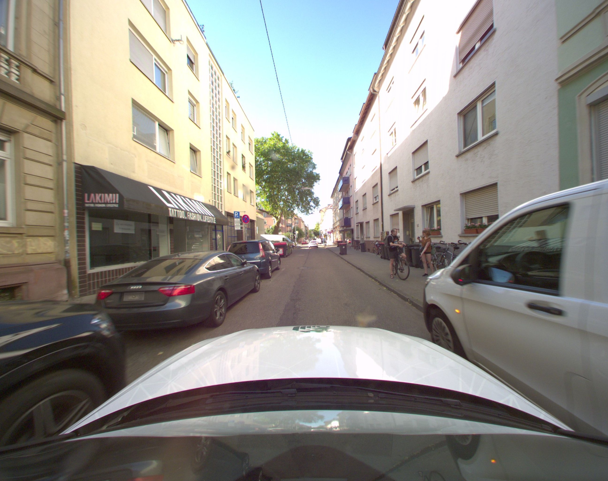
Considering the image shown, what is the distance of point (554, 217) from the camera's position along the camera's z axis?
1446mm

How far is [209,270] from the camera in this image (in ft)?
14.0

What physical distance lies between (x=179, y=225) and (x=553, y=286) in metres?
15.9

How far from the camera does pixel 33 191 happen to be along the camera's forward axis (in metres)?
5.19

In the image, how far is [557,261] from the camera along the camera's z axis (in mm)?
1425

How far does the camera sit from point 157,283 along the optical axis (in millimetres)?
3507

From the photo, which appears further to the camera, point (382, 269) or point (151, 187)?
point (382, 269)

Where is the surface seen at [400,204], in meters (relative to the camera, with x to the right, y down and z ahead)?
(5.38, -1.98, 13.25)

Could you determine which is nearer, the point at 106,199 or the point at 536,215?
the point at 536,215

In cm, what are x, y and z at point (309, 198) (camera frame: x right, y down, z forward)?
(26, -877, 5028)

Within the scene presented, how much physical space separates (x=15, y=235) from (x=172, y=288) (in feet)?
14.8

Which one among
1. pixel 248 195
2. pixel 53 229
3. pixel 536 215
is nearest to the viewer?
pixel 536 215

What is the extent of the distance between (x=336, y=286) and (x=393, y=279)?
2.15 m

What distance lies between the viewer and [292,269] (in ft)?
39.4

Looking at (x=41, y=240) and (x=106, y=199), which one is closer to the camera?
(x=41, y=240)

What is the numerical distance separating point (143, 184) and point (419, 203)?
452 inches

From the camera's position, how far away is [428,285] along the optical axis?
3.04 meters

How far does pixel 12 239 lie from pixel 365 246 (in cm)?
2148

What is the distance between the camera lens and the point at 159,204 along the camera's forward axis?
310 inches

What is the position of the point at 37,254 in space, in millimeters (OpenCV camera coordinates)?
(-6269, 338, 5273)

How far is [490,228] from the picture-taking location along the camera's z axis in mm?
2048

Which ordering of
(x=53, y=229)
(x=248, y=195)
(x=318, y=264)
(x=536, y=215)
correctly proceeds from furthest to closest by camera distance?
(x=248, y=195), (x=318, y=264), (x=53, y=229), (x=536, y=215)

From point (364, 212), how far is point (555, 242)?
21.5 metres
